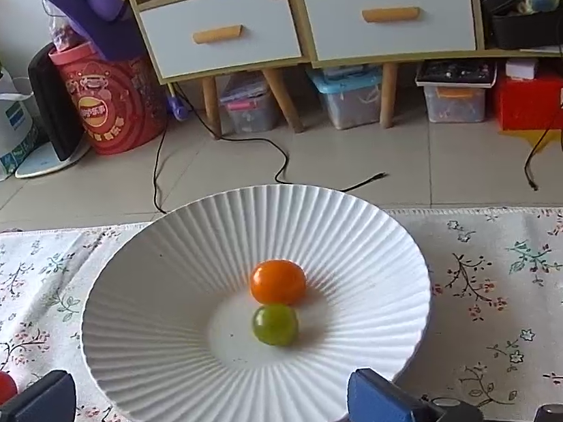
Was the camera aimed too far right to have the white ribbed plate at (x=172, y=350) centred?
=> Yes.
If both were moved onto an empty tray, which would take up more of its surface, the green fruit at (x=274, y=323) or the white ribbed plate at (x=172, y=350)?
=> The white ribbed plate.
